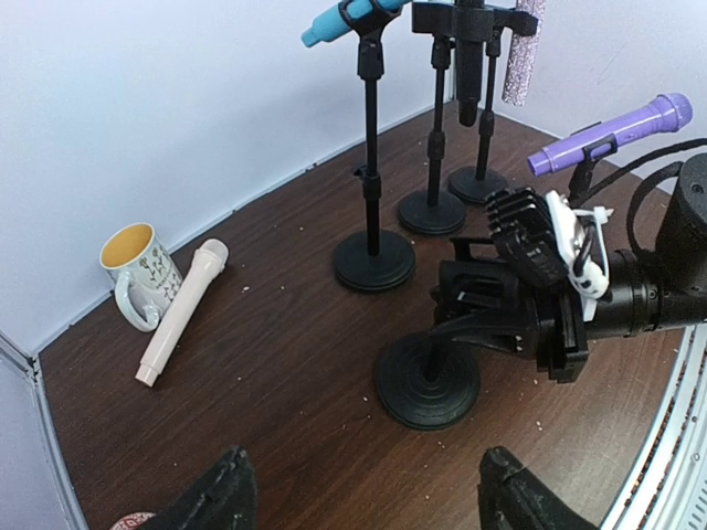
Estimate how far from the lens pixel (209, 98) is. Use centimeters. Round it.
52 cm

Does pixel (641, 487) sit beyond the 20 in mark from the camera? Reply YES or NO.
NO

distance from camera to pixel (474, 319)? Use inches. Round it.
9 in

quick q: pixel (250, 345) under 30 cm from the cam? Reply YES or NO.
NO

